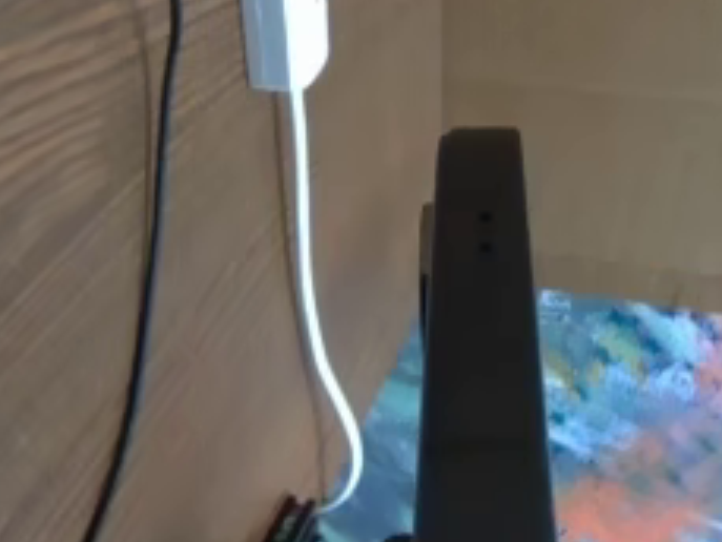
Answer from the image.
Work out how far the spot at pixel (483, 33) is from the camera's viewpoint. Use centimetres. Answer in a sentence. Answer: The range from the camera to the spot at pixel (483, 33) is 89.3 cm.
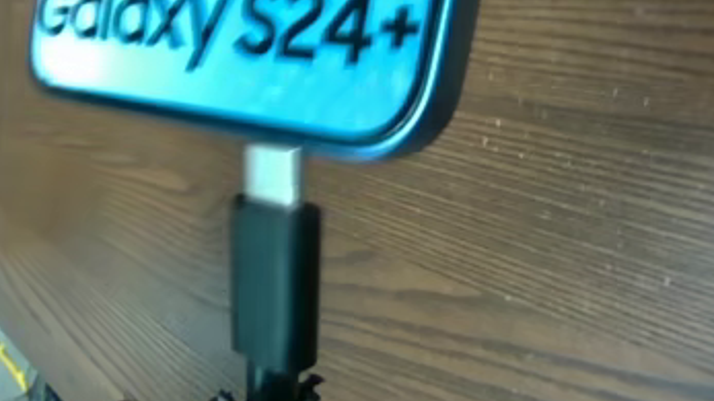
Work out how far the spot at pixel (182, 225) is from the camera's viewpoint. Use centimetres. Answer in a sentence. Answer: The range from the camera to the spot at pixel (182, 225) is 50.1 cm.
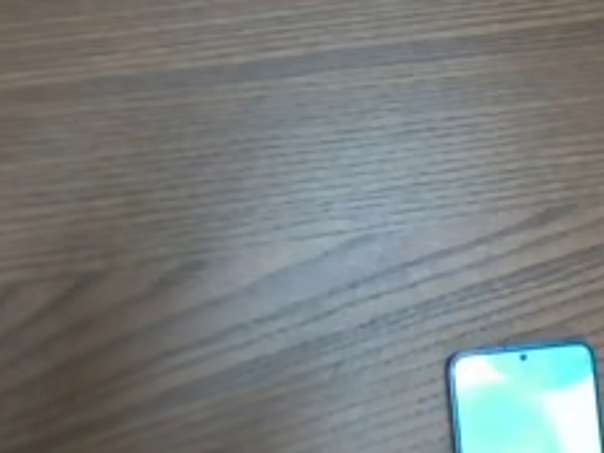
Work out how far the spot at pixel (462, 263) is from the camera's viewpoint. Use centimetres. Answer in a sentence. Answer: The range from the camera to the spot at pixel (462, 263) is 42.5 cm.
